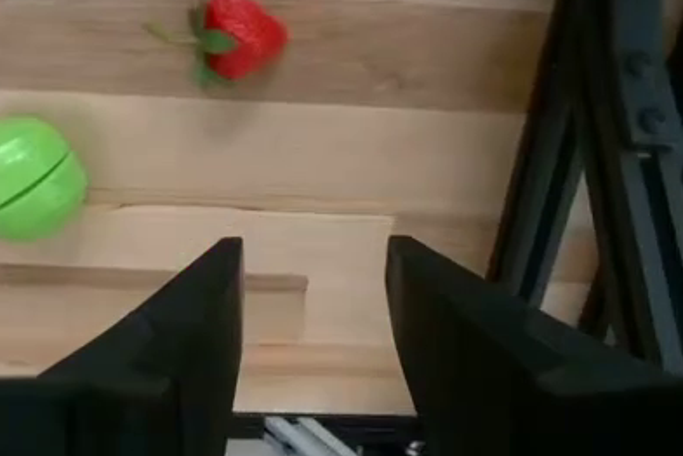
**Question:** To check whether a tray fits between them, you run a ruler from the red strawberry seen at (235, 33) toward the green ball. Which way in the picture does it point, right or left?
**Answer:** left

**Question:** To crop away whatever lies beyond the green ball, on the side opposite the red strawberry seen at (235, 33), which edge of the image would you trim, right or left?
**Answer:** left

